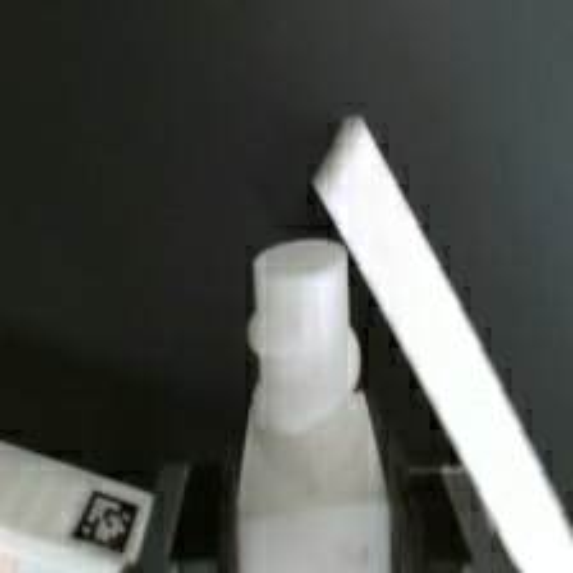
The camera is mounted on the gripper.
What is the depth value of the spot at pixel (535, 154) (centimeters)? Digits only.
17.0

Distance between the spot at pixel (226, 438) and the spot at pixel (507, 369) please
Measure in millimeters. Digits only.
127

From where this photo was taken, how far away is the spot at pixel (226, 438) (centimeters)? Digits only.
18.0

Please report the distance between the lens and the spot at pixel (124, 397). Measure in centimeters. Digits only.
17.5

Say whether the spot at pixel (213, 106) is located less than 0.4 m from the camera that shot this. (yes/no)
yes

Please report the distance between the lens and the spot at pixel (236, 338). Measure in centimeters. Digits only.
17.4

